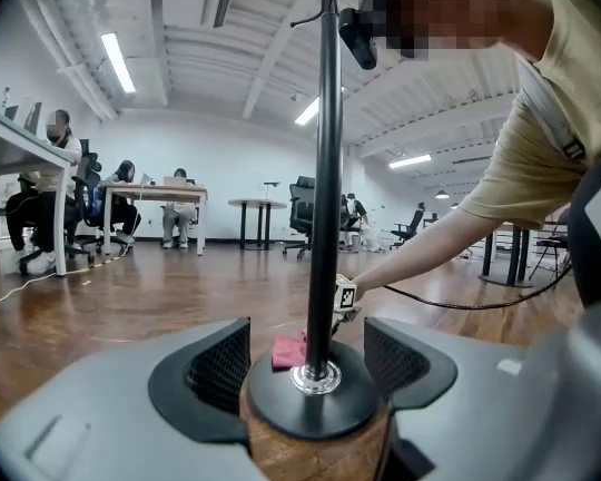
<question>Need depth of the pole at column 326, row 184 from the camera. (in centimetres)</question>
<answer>26.4 centimetres</answer>
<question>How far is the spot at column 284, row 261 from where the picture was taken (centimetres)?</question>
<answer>172.4 centimetres</answer>
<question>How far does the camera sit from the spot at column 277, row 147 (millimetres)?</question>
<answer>3332 millimetres</answer>
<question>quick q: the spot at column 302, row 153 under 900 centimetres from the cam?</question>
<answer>yes</answer>
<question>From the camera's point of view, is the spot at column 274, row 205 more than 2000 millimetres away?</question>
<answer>yes</answer>
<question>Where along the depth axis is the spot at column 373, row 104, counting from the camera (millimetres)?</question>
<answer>2520 millimetres</answer>
